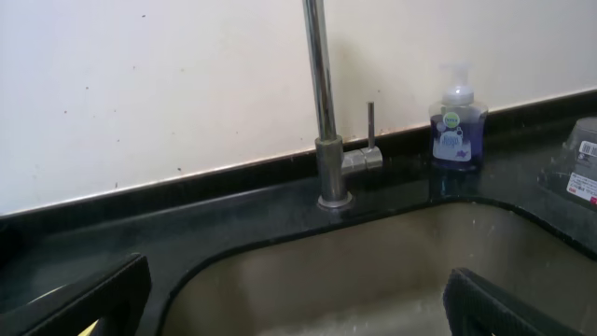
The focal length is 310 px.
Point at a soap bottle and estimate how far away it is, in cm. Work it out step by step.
Location: (457, 113)
Edge pixels: (458, 64), (458, 170)
Span in pixels = 170 − 64 = 106 px
Real span ≈ 16.9 cm
Distance from the camera = focal length × real span / span in pixels = 310 × 16.9 / 106 = 49.4 cm
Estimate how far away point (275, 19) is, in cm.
44.1
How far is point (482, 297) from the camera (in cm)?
8.0
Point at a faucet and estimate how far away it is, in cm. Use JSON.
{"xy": [339, 163], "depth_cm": 42.3}
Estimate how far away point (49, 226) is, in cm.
47.5
